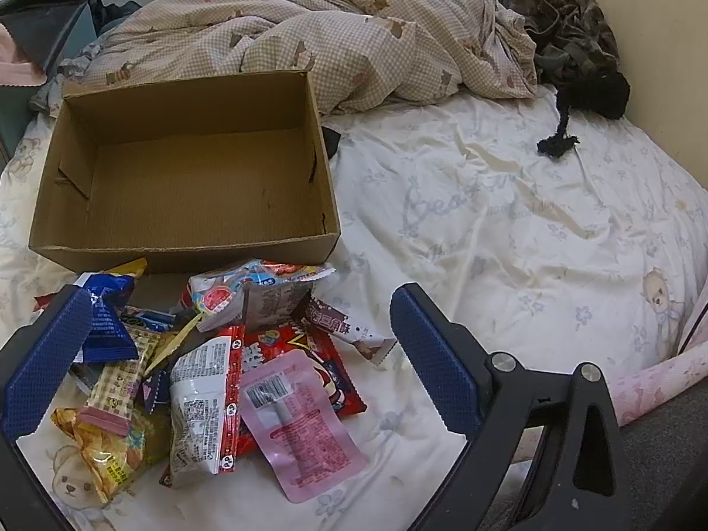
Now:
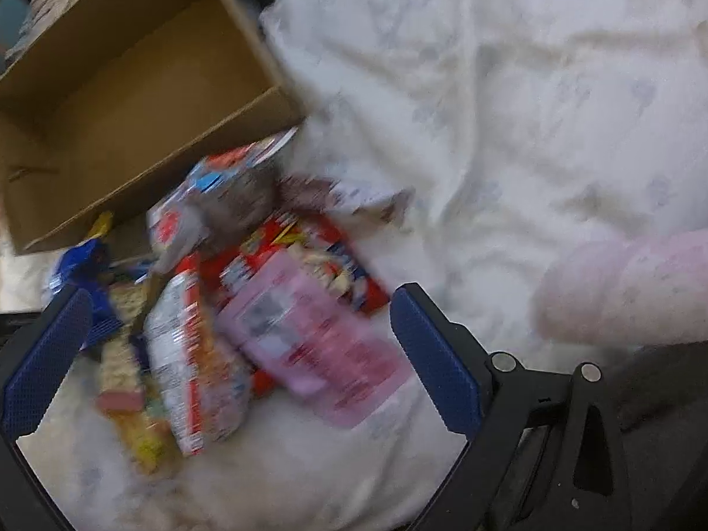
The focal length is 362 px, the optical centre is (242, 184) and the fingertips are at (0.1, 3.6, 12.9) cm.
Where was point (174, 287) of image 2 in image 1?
[218, 344]
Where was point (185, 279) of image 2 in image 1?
[230, 342]
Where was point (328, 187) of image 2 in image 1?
[342, 317]
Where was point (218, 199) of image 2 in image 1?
[262, 295]
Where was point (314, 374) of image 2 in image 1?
[288, 451]
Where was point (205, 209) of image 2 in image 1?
[249, 298]
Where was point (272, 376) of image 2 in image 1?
[257, 442]
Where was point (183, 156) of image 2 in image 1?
[244, 250]
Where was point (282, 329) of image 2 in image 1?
[279, 407]
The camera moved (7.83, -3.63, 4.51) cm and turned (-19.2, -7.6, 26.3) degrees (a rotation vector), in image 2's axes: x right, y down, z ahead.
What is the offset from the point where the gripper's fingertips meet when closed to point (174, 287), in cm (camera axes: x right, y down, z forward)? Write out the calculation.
In image 1: (218, 344)
Lens distortion: small
Corrected for the turn = (218, 344) rotated by (19.2, 7.6, -26.3) degrees = (307, 202)
Shift in x = 307 − 174 = 133 px
Pixels from centre = 307 − 242 = 65 px
Depth = (focal length × move right − pixels from centre × move ahead) / shift = (362 × 7.83 − 65 × 4.51) / 133 = (2834.46 − 293.15) / 133 = 2541.31 / 133 = 19.1 cm
Right of the camera ≈ -3.7 cm
Down from the camera ≈ 5.7 cm
From the fingertips = (right, down, depth) − fingertips = (-3.7, 5.7, 19.1) − (0.1, 3.6, 12.9) = (-3.8, 2.1, 6.2) cm
Would closing now pinch that exact spot? no
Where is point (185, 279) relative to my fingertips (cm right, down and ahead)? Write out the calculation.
In image 1: (230, 342)
Lens distortion: small
Corrected for the turn = (230, 342) rotated by (19.2, 7.6, -26.3) degrees = (316, 196)
Shift in x = 316 − 185 = 131 px
Pixels from centre = 316 − 242 = 74 px
Depth = (focal length × move right − pixels from centre × move ahead) / shift = (362 × 7.83 − 74 × 4.51) / 131 = (2834.46 − 333.74) / 131 = 2500.72 / 131 = 19.1 cm
Right of the camera ≈ -3.1 cm
Down from the camera ≈ 5.2 cm
From the fingertips = (right, down, depth) − fingertips = (-3.1, 5.2, 19.1) − (0.1, 3.6, 12.9) = (-3.2, 1.6, 6.2) cm
Would closing now pinch that exact spot? no
